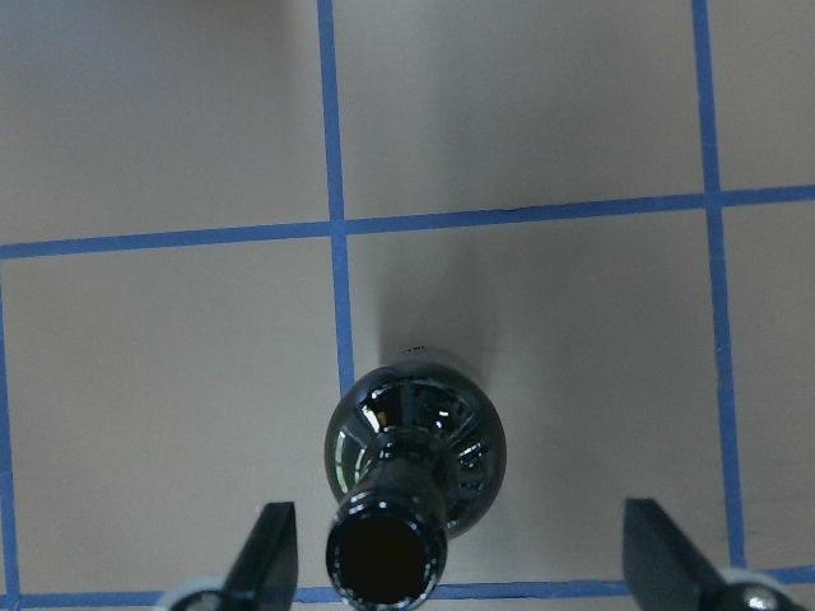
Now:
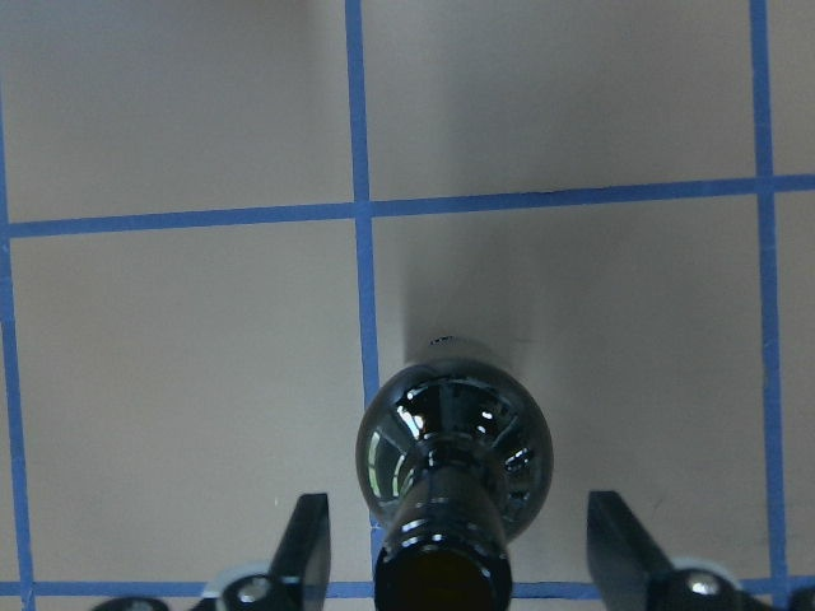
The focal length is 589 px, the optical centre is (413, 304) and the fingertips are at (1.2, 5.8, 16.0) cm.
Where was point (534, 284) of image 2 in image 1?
[500, 296]
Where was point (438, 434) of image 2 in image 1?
[397, 428]
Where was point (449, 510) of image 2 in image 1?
[395, 485]
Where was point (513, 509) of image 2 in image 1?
[468, 499]
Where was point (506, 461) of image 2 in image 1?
[460, 454]
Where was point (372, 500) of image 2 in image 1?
[340, 497]
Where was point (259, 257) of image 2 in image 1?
[240, 275]
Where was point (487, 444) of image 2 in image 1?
[442, 438]
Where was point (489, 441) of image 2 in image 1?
[445, 435]
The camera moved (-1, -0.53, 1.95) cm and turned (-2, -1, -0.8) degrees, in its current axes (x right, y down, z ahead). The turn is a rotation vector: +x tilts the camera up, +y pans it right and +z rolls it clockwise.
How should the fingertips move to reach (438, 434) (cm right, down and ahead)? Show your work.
In image 1: (397, 428)
Lens distortion: small
Without the rotation = (397, 428) rotated by (2, 1, 0.8) degrees = (406, 406)
Shift in x = 406 - 438 = -32 px
Pixels from centre = 406 - 413 = -7 px
Depth = (focal length × move right - pixels from centre × move ahead) / shift = (589 × (-1) - (-7) × 1.95) / (-32) = (-589 - (-13.65)) / (-32) = -575.35 / (-32) = 18.0 cm
Right of the camera = (x - centre x) × depth / focal length = (438 - 413) × 18.0 / 589 = 0.8 cm
Down from the camera = (y - centre y) × depth / focal length = (434 - 304) × 18.0 / 589 = 4.0 cm
Offset = (right, down, depth) - fingertips = (0.8, 4.0, 18.0) - (1.2, 5.8, 16.0) = (-0.4, -1.8, 2.0) cm
If I closed now, would that point be between the fingertips? no
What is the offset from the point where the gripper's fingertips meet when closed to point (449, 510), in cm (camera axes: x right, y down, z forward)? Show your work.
In image 1: (395, 485)
Lens distortion: small
Without the rotation = (395, 485) rotated by (2, 1, 0.8) degrees = (403, 462)
Shift in y = 462 - 510 = -48 px
Pixels from centre = 462 - 304 = 158 px
Depth = (focal length × move down - pixels from centre × move ahead) / shift = (589 × (-0.53) - 158 × 1.95) / (-48) = (-312.17 - 308.1) / (-48) = -620.27 / (-48) = 12.9 cm
Right of the camera = (x - centre x) × depth / focal length = (449 - 413) × 12.9 / 589 = 0.8 cm
Down from the camera = (y - centre y) × depth / focal length = (510 - 304) × 12.9 / 589 = 4.5 cm
Offset = (right, down, depth) - fingertips = (0.8, 4.5, 12.9) - (1.2, 5.8, 16.0) = (-0.4, -1.3, -3.1) cm
If I closed now, would that point be between the fingertips? maybe
